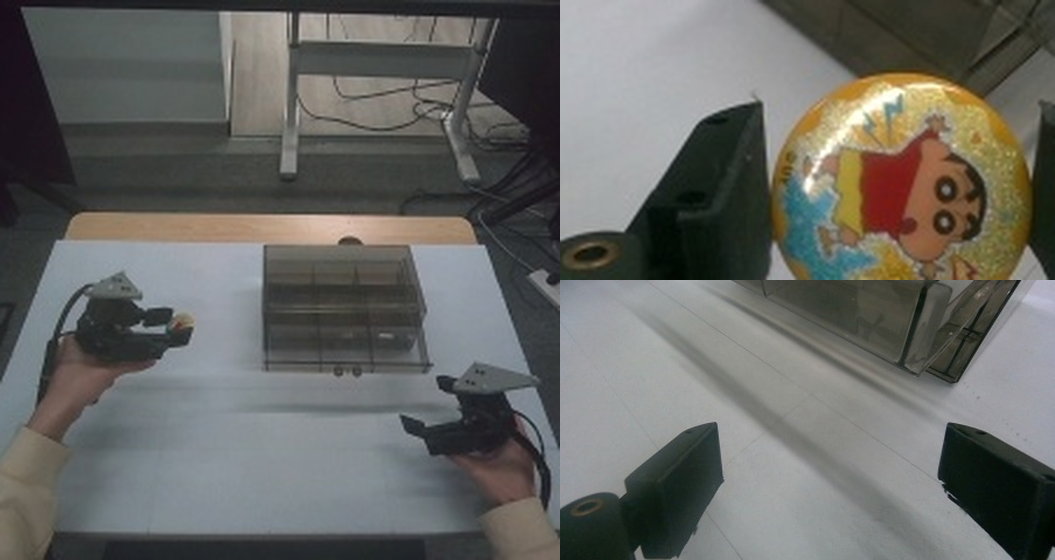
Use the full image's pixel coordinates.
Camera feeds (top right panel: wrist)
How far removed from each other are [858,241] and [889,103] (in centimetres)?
2.2

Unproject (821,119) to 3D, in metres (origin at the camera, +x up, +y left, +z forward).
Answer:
(0.003, -0.002, 0.096)

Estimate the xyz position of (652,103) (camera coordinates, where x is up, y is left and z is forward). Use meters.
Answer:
(0.014, 0.063, 0.261)

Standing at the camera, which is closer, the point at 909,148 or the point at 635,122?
the point at 909,148

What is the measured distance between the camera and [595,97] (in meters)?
0.26

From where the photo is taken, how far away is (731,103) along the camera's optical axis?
0.27 meters

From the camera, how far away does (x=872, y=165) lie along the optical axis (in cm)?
9.2

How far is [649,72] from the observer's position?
271mm

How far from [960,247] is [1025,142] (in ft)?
0.64

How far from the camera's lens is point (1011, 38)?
0.25 meters

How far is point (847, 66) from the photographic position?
28.3cm

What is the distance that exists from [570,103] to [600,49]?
0.03 meters

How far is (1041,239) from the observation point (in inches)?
3.60

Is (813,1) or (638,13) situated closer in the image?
(813,1)

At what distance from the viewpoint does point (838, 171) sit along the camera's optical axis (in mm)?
92

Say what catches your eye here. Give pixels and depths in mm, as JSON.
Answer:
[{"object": "round glittery badge", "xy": [903, 204], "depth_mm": 90}]

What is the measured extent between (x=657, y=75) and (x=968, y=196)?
0.20 metres

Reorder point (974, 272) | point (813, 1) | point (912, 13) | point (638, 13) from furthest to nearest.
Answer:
point (638, 13)
point (813, 1)
point (912, 13)
point (974, 272)
